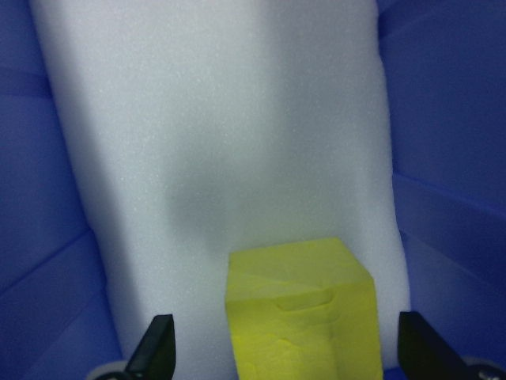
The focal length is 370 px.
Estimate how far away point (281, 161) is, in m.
0.21
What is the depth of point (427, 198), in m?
0.17
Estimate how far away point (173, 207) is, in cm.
21.3
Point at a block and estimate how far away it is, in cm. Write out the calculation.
Pixel: (300, 316)
Edges: (228, 320), (376, 307)
Apparent span = √((376 − 228)² + (320 − 307)²) = 149 px
Physical span ≈ 6.3 cm
Depth = focal length × physical span ÷ apparent span = 370 × 6.3 ÷ 149 = 15.6 cm
